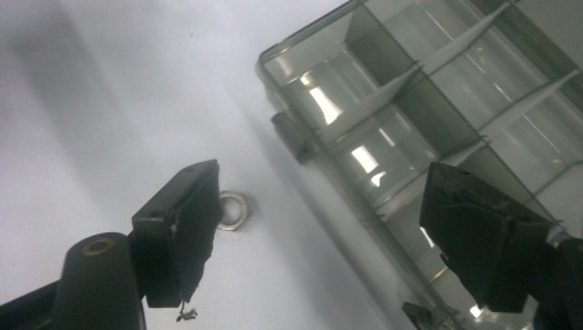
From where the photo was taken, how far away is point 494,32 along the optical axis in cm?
17.5

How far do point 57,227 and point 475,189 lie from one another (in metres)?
0.202

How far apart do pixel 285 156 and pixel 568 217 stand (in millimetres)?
166

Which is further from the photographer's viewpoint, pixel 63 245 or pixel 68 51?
pixel 68 51

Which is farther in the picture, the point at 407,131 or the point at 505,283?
the point at 407,131

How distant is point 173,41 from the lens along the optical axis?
194 millimetres

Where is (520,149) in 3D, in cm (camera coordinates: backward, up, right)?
(-18.0, 0.9, 13.9)

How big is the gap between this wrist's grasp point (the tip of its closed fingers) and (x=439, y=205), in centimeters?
4.4

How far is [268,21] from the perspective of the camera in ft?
0.653

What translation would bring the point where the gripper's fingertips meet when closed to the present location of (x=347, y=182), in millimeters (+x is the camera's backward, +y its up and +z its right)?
(-22, -1, 16)

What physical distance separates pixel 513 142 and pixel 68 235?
0.266 meters

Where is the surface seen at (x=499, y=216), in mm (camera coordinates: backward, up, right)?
(-65, -11, 46)

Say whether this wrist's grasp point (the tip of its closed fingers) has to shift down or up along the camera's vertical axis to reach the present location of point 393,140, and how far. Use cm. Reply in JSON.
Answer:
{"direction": "up", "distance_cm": 2.1}

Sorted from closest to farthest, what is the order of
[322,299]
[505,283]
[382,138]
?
[505,283] < [322,299] < [382,138]

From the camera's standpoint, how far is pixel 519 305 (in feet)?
0.212

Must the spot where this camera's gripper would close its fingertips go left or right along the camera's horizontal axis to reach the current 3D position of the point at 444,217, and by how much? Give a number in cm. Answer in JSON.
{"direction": "right", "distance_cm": 3.3}

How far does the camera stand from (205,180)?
8.3 centimetres

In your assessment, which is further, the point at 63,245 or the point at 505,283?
the point at 63,245

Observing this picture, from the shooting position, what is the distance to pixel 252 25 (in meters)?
0.198

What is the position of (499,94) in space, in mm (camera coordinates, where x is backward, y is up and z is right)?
(-187, 44, 132)

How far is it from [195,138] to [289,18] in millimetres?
101

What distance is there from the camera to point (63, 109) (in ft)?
0.599

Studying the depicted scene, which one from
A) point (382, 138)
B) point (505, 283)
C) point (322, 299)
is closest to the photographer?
point (505, 283)

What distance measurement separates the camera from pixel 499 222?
0.213 ft

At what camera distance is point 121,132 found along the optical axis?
18.0 centimetres

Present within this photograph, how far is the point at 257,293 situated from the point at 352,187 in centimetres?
7.9

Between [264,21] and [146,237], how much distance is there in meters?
0.175
